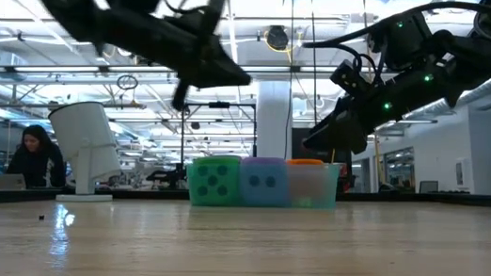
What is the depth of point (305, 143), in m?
0.493
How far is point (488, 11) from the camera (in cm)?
40.3
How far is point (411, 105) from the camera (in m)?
0.424
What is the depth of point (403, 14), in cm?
42.5
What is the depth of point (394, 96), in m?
0.425
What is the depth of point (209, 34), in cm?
37.2
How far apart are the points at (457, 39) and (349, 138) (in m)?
0.181
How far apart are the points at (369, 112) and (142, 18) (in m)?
0.335
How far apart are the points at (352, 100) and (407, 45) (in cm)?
9.9
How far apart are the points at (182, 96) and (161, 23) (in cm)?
10.5
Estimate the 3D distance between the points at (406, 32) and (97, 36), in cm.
40.8
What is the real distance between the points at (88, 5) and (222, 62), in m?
0.180
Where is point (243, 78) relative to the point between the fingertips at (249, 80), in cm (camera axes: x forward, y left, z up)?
-1.3, 1.0, 0.0
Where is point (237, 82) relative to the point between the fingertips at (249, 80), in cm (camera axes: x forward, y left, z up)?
-0.9, 1.8, -0.5
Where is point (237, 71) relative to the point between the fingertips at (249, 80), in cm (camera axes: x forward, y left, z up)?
-1.7, 1.8, 0.9
